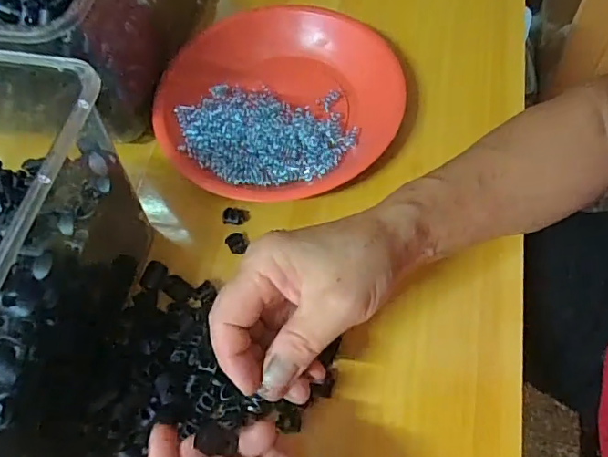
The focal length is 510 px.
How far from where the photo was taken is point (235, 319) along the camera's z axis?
0.253 m

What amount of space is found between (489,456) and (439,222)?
0.478 feet

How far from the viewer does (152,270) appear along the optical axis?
373mm

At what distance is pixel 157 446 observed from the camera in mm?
237

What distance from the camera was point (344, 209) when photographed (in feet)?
1.305

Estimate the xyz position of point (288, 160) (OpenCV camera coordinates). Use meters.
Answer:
(-0.011, -0.053, 0.398)

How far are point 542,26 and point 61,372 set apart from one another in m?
1.147

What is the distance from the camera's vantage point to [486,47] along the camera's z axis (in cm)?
54.2

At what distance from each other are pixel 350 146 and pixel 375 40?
107 millimetres

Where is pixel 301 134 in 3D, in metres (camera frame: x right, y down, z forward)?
(-0.002, -0.073, 0.404)

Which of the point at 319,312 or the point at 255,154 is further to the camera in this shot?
the point at 255,154

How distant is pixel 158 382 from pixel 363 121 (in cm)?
24.3

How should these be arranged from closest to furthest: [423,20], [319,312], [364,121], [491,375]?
[319,312] → [491,375] → [364,121] → [423,20]

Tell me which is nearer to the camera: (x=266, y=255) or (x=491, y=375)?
(x=266, y=255)

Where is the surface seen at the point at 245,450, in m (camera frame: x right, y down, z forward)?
(-0.028, 0.109, 0.256)

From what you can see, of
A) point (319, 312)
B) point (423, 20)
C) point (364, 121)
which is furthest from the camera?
point (423, 20)

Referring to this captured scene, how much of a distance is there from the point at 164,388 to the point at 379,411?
0.435 ft

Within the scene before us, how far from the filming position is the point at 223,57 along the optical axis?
45.9 cm

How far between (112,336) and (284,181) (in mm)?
158

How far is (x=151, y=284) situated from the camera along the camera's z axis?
0.370 metres

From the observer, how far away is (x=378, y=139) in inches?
15.49

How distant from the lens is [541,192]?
325 millimetres

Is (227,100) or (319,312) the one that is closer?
(319,312)
